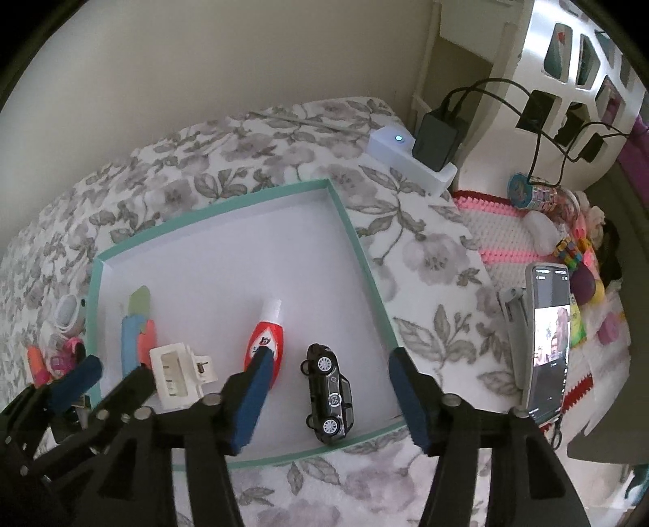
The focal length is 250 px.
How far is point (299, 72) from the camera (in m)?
0.331
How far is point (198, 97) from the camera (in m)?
0.316
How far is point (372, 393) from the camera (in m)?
0.186
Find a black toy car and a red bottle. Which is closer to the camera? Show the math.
Black toy car: pixel (332, 412), depth ≈ 15.1 cm
Red bottle: pixel (269, 332), depth ≈ 18.2 cm
Comparison: 15.1 < 18.2
Closer: black toy car
